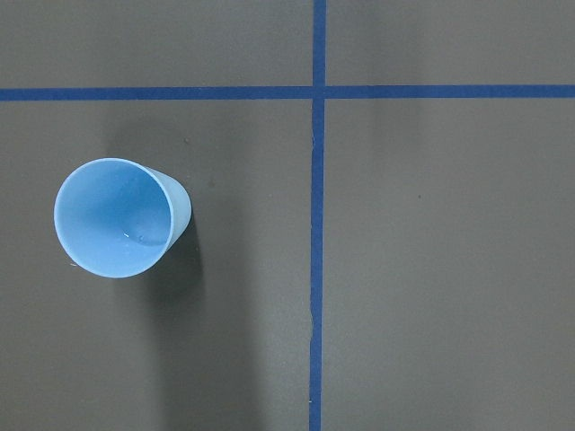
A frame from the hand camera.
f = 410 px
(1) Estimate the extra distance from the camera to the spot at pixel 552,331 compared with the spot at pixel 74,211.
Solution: 64 millimeters.
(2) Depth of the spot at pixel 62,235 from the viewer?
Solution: 268 millimeters.
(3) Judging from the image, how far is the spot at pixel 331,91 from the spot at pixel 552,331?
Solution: 271 millimeters.
